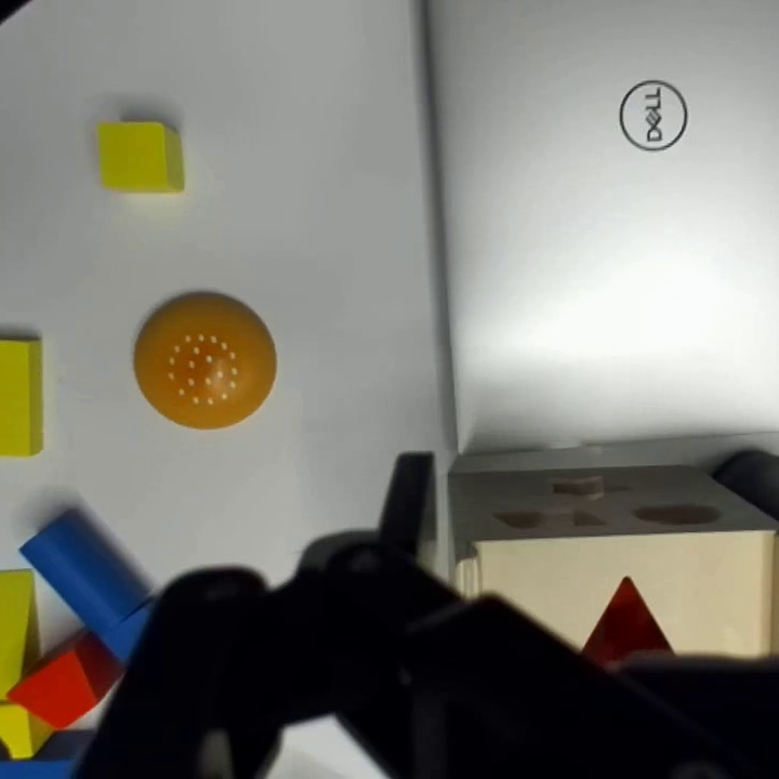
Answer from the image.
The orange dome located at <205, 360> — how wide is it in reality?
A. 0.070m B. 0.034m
A
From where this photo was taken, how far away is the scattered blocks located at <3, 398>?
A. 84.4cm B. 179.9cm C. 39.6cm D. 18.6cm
C
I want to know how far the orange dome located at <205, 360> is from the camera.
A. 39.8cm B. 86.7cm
A
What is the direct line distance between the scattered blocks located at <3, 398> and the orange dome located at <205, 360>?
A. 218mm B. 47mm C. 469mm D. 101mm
D
